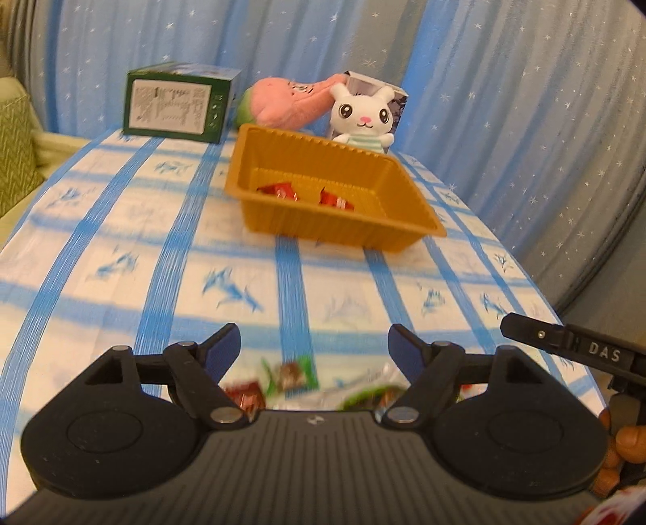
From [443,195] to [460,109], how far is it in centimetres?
33.2

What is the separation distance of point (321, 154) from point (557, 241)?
1.15 m

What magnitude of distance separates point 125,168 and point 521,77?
3.383 feet

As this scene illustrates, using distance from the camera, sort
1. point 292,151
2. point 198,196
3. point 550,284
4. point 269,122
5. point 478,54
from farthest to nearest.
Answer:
point 550,284, point 478,54, point 269,122, point 292,151, point 198,196

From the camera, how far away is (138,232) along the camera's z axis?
293 millimetres

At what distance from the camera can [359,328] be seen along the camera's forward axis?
0.28 meters

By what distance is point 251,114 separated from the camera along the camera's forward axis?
54.6cm

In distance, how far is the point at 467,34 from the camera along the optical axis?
2.013ft

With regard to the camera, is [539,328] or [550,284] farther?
[550,284]

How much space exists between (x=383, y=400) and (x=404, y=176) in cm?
35.8

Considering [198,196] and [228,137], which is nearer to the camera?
[198,196]

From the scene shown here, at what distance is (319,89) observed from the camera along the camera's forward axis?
0.57 m

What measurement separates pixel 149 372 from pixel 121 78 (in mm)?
1124

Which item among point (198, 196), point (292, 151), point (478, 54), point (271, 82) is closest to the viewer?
point (198, 196)

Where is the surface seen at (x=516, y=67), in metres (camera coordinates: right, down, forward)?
(0.609, -0.570, 0.625)

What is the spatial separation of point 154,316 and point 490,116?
98.0 cm

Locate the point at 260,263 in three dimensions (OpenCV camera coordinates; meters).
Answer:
(-0.058, 0.008, 0.315)

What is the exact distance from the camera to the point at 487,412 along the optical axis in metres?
0.05

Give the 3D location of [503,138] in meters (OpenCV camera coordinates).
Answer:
(0.582, -0.361, 0.750)

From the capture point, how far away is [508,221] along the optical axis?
3.182 feet

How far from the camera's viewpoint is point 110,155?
1.284 ft

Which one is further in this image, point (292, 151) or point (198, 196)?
point (292, 151)

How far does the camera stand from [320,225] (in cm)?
34.3
